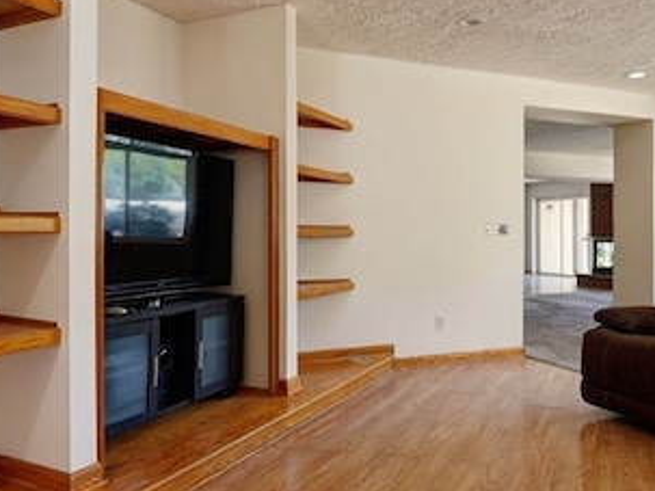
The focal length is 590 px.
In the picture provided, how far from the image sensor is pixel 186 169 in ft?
10.5

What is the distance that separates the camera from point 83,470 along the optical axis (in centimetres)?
224

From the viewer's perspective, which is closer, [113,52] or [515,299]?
[113,52]

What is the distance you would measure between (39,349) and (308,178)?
2373 mm

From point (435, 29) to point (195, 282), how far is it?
7.74ft

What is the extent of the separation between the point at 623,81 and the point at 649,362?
10.8 feet

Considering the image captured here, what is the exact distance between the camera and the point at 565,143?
9.24 metres

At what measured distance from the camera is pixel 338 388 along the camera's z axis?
3.80 m

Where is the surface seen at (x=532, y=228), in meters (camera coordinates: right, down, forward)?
(5.11, -0.45, 14.57)

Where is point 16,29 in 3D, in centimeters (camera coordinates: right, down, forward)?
(-123, -86, 230)

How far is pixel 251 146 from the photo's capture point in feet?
11.1

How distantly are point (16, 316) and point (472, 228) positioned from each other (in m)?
3.82

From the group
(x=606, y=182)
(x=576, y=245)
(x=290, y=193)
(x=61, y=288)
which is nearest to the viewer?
(x=61, y=288)

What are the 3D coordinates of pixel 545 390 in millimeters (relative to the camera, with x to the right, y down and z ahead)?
(1535, 1011, 4153)

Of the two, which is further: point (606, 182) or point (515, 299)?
point (606, 182)

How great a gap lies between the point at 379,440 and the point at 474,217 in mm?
2597

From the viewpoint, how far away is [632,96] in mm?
5895

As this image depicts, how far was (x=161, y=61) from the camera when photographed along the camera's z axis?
3.73 metres

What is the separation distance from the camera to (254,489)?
255 centimetres

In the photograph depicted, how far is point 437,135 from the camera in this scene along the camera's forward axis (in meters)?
5.01

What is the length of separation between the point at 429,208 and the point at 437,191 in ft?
0.57

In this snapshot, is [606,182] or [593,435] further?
[606,182]

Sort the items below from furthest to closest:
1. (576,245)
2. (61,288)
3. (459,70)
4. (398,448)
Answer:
(576,245) → (459,70) → (398,448) → (61,288)
